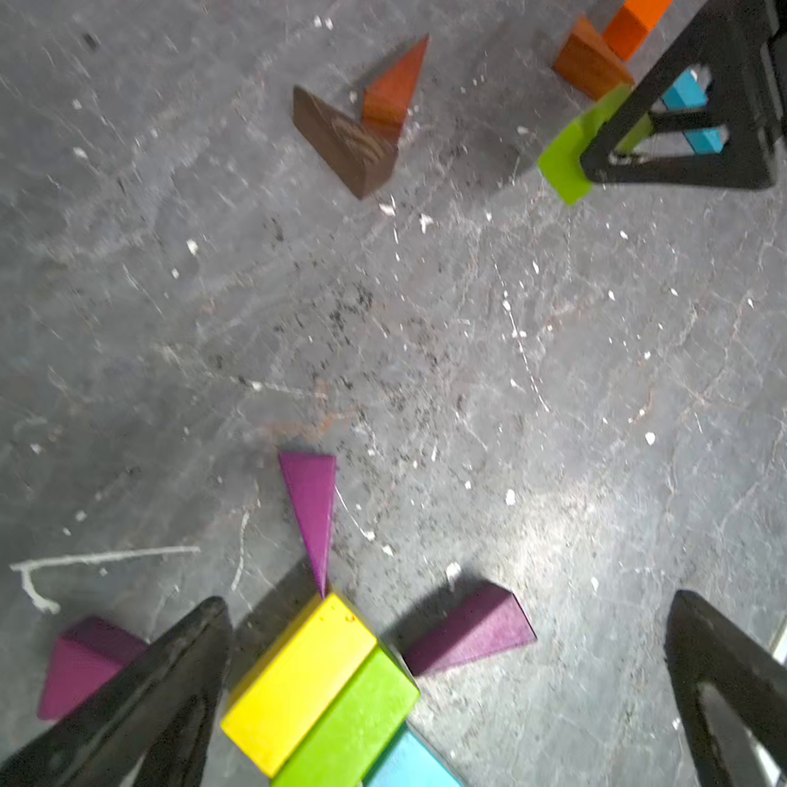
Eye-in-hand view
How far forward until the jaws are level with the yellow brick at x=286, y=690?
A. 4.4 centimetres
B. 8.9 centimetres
A.
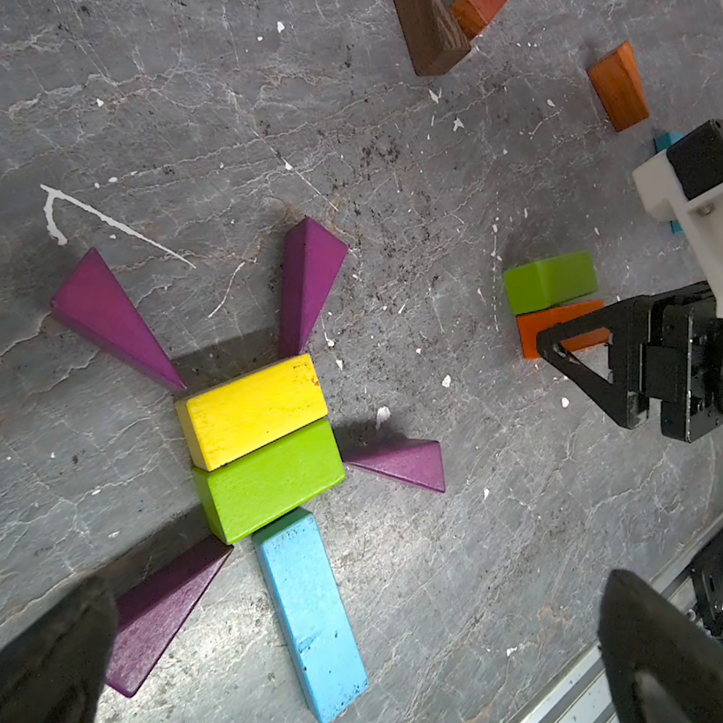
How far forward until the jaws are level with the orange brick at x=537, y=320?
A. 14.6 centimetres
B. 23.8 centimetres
B.
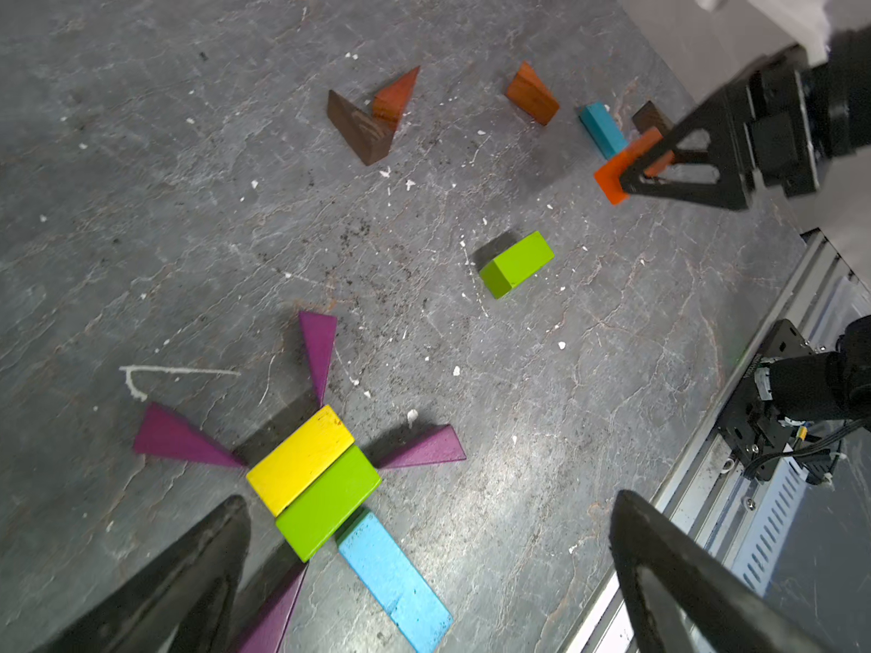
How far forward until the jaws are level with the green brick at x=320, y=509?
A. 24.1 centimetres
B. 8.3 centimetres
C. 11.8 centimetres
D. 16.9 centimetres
B.
